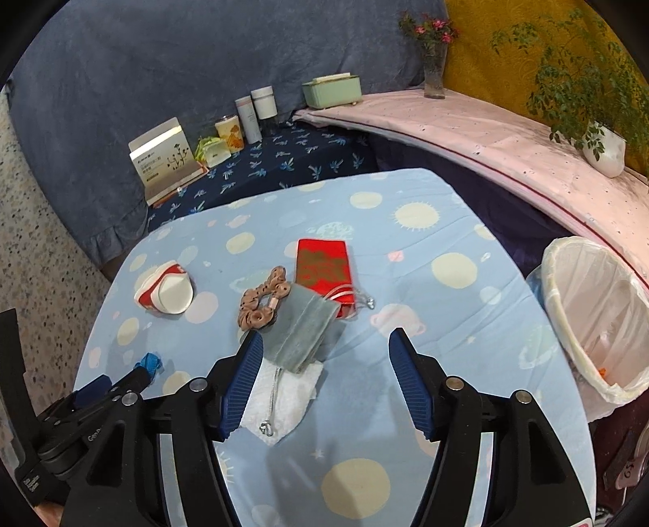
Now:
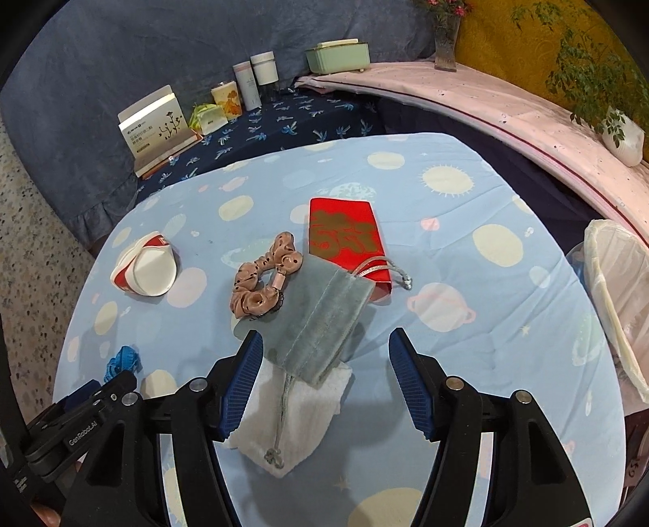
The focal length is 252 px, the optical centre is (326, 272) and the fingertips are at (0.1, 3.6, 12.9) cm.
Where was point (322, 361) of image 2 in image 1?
[300, 357]
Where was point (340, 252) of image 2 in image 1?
[318, 282]
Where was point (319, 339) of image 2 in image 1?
[299, 343]
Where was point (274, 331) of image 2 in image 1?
[269, 338]
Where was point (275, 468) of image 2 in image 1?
[267, 437]
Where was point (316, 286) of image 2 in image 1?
[299, 306]
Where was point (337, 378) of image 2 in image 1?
[312, 370]
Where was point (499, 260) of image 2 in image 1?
[453, 283]
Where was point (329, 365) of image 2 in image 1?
[305, 360]
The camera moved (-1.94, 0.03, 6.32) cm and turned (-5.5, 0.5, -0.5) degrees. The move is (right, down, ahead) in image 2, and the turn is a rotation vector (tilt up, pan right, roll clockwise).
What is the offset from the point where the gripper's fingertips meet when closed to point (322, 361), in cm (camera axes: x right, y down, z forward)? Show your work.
Match in image 1: (300, 357)
Lens distortion: small
Corrected for the turn = (300, 357) rotated by (5.5, -0.5, 0.5) degrees = (298, 331)
Shift in y = 331 - 361 = -30 px
Pixels from centre = 331 - 272 = 59 px
Depth = (focal length × move down - pixels from centre × move ahead) / shift = (252 × 0.03 - 59 × 6.32) / (-30) = (7.56 - 372.88) / (-30) = -365.32 / (-30) = 12.2 cm
Right of the camera ≈ -0.2 cm
Down from the camera ≈ 4.5 cm
From the fingertips = (right, down, depth) - fingertips = (-0.2, 4.5, 12.2) - (0.1, 3.6, 12.9) = (-0.3, 0.9, -0.7) cm
Between the fingers? yes
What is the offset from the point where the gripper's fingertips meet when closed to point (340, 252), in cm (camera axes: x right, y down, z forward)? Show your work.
Match in image 1: (318, 282)
Lens distortion: small
Corrected for the turn = (318, 282) rotated by (5.5, -0.5, 0.5) degrees = (316, 258)
Shift in x = 316 - 340 = -24 px
Pixels from centre = 316 - 326 = -10 px
Depth = (focal length × move right - pixels from centre × move ahead) / shift = (252 × (-1.94) - (-10) × 6.32) / (-24) = (-488.88 - (-63.2)) / (-24) = -425.68 / (-24) = 17.7 cm
Right of the camera = (x - centre x) × depth / focal length = (340 - 326) × 17.7 / 252 = 1.0 cm
Down from the camera = (y - centre y) × depth / focal length = (252 - 272) × 17.7 / 252 = -1.4 cm
From the fingertips = (right, down, depth) - fingertips = (1.0, -1.4, 17.7) - (0.1, 3.6, 12.9) = (0.9, -5.0, 4.8) cm
Between the fingers? no
